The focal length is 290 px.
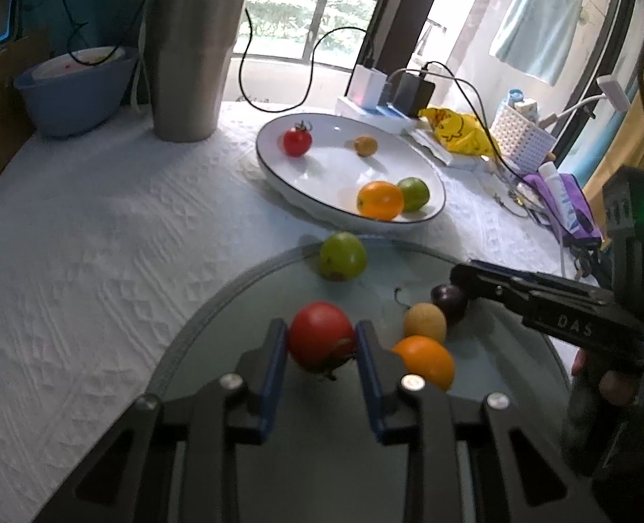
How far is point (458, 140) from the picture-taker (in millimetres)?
330

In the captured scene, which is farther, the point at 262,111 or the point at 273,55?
the point at 273,55

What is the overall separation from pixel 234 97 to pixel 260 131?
5.363 ft

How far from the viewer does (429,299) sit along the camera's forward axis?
0.19 m

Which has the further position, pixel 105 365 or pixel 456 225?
pixel 456 225

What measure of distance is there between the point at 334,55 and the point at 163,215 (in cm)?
199.9

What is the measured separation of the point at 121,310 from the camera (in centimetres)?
12.5

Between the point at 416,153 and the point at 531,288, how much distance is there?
0.674ft

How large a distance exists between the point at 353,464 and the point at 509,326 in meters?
0.17

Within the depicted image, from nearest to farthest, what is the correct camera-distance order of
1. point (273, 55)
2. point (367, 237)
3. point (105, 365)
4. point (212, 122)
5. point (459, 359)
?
point (105, 365)
point (459, 359)
point (367, 237)
point (212, 122)
point (273, 55)

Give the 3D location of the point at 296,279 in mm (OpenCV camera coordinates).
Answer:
(-15, 11, 171)

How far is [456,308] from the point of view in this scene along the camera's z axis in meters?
0.16

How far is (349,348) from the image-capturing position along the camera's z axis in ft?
0.37

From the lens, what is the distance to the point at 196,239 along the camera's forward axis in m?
0.17

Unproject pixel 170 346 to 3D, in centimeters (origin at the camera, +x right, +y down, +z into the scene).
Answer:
(-7.5, 4.2, 12.2)

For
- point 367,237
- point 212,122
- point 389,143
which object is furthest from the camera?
point 389,143

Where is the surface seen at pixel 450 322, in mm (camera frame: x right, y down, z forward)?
(81, 39, 165)

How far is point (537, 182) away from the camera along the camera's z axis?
0.35 meters

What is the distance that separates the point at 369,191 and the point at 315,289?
0.09 m

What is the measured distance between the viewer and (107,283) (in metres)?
0.13

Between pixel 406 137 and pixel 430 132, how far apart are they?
0.04 metres

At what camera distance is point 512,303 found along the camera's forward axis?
13.5cm

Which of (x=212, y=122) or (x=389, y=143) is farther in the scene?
(x=389, y=143)
